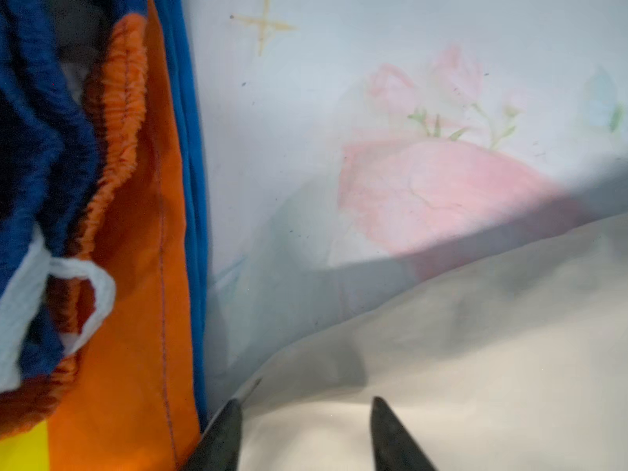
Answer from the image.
### Homework: given the wrist camera view, must the robot's hand move up or down to point directly at the drawstring seen at (0, 376)?
up

### How far off is the drawstring seen at (0, 376) from whoever took this picture in centimetres?
6.6 cm

### Which way is the drawstring seen at (0, 376) from the gripper, left or right?
left

